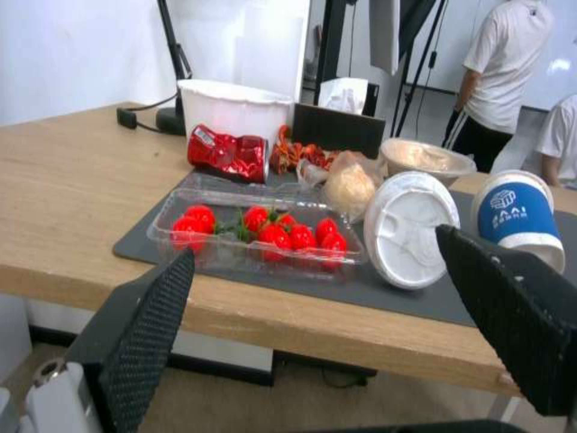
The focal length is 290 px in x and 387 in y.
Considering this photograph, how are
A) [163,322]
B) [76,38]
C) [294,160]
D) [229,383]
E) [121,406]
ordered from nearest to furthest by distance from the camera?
[121,406] → [163,322] → [294,160] → [76,38] → [229,383]

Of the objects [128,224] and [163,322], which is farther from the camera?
[128,224]

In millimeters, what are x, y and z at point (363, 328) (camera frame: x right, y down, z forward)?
(58, 64, 237)

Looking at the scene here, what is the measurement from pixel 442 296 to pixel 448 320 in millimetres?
31

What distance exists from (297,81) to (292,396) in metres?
0.823

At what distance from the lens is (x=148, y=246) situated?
0.901 feet

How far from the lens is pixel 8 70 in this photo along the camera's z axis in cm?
81.5

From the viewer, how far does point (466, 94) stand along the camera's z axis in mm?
1830

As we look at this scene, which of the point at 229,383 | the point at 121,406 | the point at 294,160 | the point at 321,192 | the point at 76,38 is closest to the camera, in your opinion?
the point at 121,406

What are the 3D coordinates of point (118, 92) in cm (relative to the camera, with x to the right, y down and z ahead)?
(-49.8, -27.8, 81.8)

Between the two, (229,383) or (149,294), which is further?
(229,383)

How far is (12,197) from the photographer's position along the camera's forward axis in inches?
11.94

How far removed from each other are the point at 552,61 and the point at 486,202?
2.792m

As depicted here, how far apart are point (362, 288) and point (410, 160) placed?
0.345m

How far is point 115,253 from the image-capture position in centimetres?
25.8

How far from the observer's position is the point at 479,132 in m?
1.929

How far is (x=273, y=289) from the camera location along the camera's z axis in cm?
25.7

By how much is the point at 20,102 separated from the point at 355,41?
225.7cm

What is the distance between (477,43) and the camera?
1.749 m

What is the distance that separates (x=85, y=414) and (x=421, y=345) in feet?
0.745

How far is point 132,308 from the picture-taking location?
0.081 m

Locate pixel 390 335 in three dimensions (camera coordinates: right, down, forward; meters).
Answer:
(0.078, 0.068, 0.235)

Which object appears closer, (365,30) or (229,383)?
(229,383)
